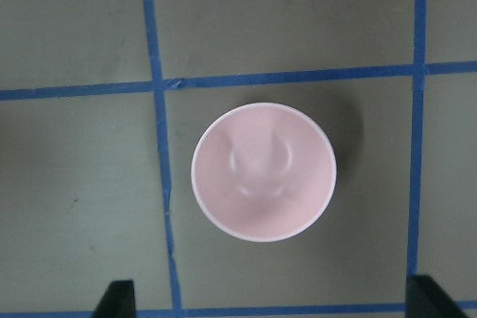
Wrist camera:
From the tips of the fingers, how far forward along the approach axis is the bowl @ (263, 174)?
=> Around 25.9 centimetres forward.
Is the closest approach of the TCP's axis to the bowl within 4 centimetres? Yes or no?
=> Yes.
